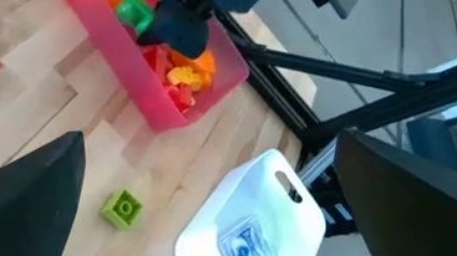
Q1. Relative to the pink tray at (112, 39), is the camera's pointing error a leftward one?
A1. No

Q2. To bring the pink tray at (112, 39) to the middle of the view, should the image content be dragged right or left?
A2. Right

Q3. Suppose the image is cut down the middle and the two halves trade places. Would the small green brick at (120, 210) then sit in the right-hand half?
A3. Yes

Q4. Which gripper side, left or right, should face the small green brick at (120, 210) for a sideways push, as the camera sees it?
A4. Left

